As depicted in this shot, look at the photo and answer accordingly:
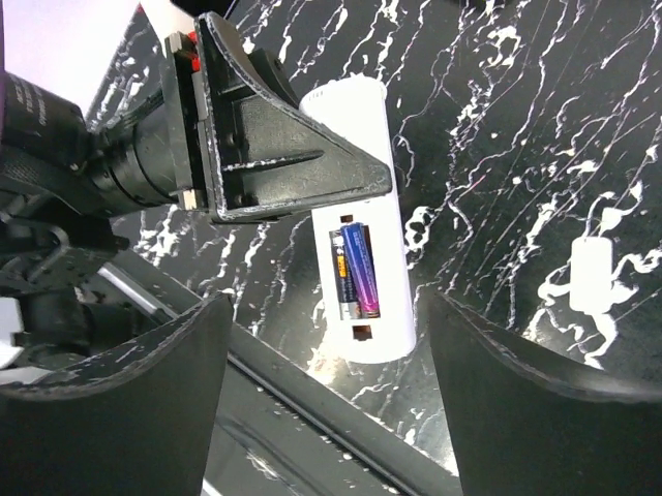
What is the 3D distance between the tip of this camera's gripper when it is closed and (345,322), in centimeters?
5.4

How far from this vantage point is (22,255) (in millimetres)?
241

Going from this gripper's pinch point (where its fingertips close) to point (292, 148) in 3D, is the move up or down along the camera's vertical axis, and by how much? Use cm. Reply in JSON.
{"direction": "up", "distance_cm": 6.9}

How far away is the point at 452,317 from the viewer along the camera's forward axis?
0.391 ft

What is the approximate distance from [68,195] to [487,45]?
380mm

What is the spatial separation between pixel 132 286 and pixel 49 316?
141mm

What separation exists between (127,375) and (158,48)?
620 mm

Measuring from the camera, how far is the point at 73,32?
0.577 metres

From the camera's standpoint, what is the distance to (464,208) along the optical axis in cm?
37.7

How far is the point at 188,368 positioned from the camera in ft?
0.343

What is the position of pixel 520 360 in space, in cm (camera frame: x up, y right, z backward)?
(-2.3, 3.9, -8.5)

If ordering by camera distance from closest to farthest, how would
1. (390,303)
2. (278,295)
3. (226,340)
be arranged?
(226,340)
(390,303)
(278,295)

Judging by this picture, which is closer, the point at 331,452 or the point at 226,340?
the point at 226,340

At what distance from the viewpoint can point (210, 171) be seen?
192 mm

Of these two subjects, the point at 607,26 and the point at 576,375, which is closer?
the point at 576,375

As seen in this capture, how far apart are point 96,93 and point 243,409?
51.8 centimetres

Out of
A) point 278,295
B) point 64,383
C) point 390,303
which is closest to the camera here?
point 64,383

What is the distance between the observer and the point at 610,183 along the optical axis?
13.14 inches

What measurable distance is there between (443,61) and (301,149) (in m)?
0.285

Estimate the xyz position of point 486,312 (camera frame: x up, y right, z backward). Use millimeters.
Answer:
(-53, 134, -357)

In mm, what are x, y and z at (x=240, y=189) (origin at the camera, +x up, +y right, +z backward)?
(31, -47, -200)

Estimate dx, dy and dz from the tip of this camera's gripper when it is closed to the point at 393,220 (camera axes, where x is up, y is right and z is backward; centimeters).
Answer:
(3.5, 3.0, -4.7)

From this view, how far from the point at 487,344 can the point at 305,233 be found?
35.1 centimetres

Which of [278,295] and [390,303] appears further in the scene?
[278,295]

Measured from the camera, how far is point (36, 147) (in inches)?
7.69

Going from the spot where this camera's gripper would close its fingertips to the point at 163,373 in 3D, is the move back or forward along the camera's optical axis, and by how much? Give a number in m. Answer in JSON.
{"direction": "back", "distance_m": 0.060}

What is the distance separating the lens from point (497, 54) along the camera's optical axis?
0.385m
